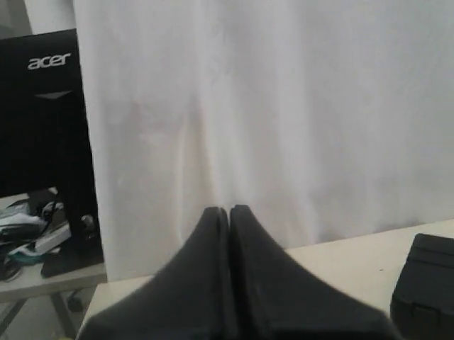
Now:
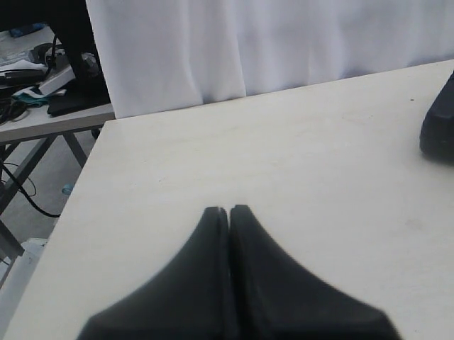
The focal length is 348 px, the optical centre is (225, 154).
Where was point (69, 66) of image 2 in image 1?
[67, 224]
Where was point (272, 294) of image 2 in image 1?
on the gripper
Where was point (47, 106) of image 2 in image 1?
[40, 266]
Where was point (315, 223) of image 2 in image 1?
out of view
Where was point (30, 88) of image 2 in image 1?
[26, 246]
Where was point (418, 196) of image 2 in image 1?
out of view
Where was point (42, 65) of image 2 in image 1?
[37, 218]
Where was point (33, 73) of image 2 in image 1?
[29, 228]
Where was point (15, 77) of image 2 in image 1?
[11, 233]
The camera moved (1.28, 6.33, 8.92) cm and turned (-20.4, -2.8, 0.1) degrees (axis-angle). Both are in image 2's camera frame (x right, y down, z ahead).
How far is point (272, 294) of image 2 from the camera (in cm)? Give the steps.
Same point in image 1: it moves with the camera, so can't triangulate
Depth by eye ≈ 6.4 cm
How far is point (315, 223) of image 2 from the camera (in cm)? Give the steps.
Same point in image 1: out of view, so can't triangulate
Depth by eye ≈ 37.0 cm
